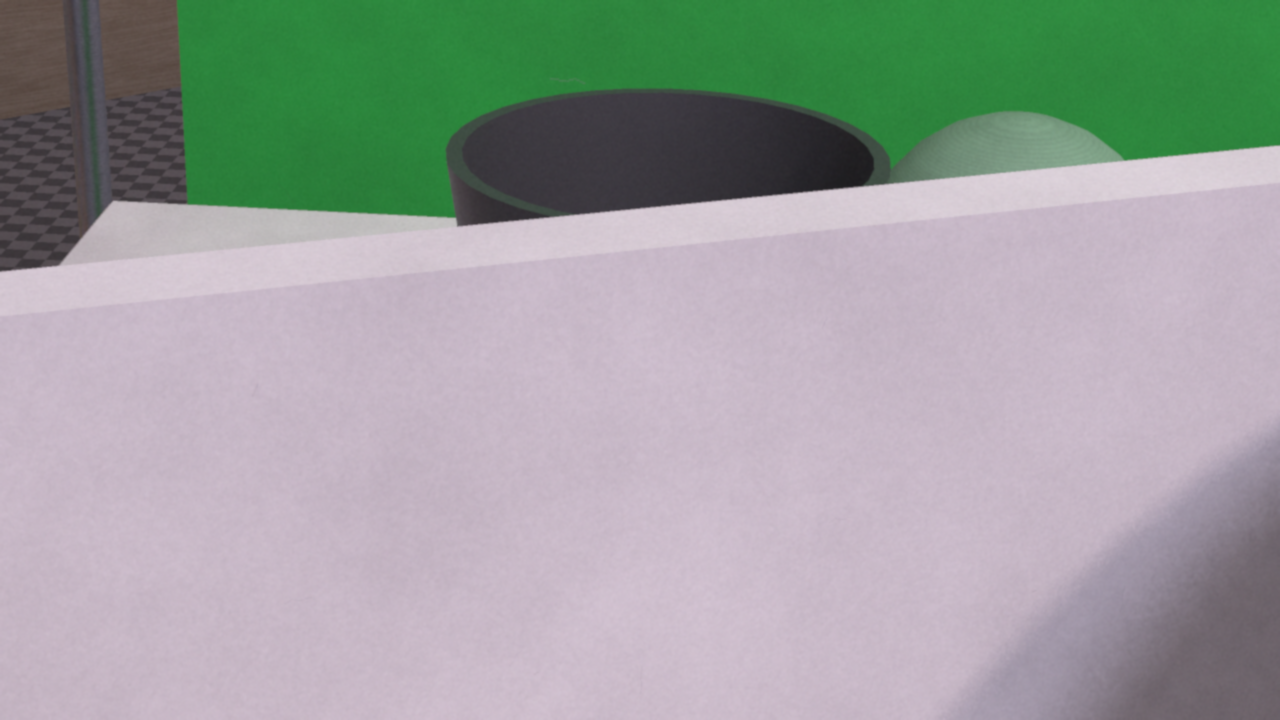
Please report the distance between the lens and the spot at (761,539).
11.6 inches

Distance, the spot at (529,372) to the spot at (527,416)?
0.2 inches

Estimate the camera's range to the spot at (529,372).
10.8 inches

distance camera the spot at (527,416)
10.9 inches

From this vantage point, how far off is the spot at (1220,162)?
12.2 inches

